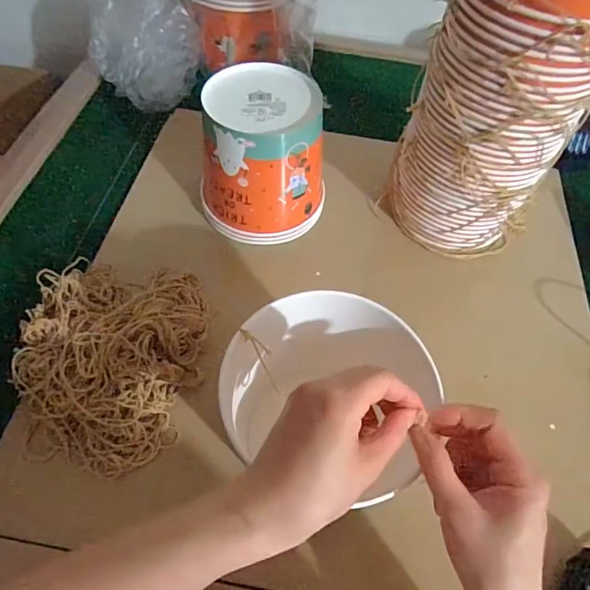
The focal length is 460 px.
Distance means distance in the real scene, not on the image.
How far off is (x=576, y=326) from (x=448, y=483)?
35.4 centimetres

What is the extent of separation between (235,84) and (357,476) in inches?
16.90

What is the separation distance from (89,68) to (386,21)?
0.516 m

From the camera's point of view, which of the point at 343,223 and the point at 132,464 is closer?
the point at 132,464

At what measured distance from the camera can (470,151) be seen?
46.9 cm

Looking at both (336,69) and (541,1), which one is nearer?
(541,1)

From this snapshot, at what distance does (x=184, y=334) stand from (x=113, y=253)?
0.154 meters

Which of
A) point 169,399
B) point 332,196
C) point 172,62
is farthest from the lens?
point 332,196

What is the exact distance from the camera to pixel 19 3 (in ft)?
3.720

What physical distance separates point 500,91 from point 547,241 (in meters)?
0.253

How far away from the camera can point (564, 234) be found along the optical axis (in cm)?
60.8

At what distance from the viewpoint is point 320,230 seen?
898 mm

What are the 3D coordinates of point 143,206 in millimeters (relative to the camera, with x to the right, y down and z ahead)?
(-191, -112, 579)

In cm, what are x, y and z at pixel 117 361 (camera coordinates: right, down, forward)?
(-16.5, 6.2, 42.6)

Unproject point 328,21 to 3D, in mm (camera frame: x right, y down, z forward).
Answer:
(60, -488, 815)

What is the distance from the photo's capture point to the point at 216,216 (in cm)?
56.1

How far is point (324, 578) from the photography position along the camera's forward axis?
0.383 metres

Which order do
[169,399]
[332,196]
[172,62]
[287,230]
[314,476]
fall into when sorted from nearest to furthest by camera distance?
[314,476] → [169,399] → [287,230] → [172,62] → [332,196]

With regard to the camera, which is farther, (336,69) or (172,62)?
(336,69)

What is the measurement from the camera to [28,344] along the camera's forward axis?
435 millimetres

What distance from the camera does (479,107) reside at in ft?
1.439

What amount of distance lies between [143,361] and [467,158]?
38.3 cm

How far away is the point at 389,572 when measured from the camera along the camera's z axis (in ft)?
1.264
